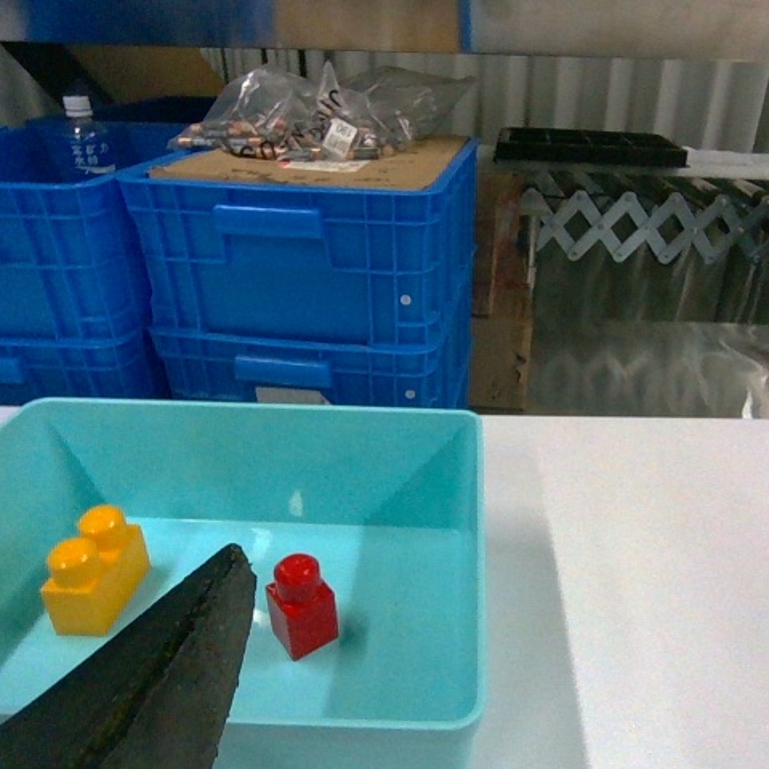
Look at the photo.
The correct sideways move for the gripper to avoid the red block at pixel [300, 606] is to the right.
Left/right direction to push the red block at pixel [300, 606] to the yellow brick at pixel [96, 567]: left.
